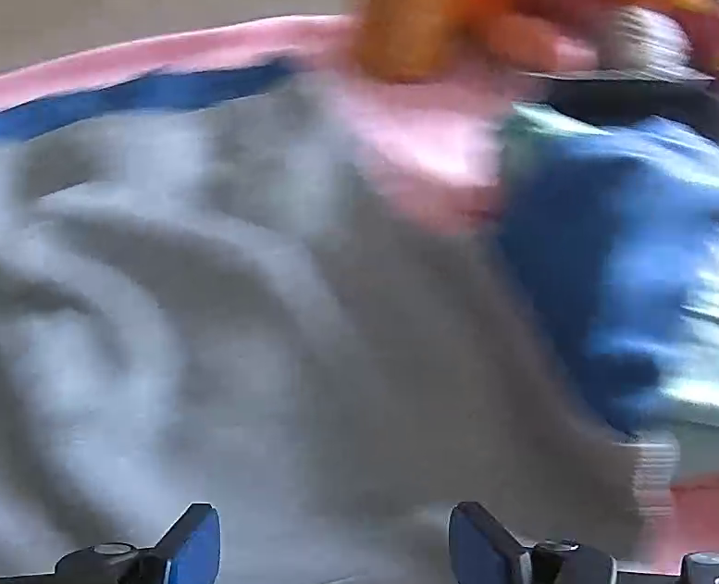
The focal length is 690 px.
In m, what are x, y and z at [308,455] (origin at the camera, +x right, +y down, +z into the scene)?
(-0.022, 0.070, 0.286)

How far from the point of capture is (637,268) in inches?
12.56

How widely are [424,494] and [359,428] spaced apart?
0.042 meters

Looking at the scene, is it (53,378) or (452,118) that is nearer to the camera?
(53,378)

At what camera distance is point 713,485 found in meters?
0.300

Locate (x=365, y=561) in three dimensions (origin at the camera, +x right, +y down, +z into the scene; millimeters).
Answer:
(2, 104, 251)

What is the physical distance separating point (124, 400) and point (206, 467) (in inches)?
2.04

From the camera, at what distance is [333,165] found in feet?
1.355

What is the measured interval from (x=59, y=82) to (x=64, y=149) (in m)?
0.123

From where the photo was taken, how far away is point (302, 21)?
0.590m

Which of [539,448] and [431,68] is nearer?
[539,448]

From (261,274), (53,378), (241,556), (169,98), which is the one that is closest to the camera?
(241,556)

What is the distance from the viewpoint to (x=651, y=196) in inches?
13.80

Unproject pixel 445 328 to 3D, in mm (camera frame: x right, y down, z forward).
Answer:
(42, 18, 335)

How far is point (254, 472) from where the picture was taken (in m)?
0.277

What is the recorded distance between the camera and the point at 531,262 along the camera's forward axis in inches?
13.03

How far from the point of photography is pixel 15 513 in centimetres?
24.2

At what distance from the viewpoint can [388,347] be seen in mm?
330

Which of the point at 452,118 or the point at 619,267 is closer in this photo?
the point at 619,267

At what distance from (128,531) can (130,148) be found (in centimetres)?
25.9

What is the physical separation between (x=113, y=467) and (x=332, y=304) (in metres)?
0.137

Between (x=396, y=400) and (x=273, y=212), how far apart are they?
0.459 ft

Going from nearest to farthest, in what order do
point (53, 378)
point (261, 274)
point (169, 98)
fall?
point (53, 378)
point (261, 274)
point (169, 98)
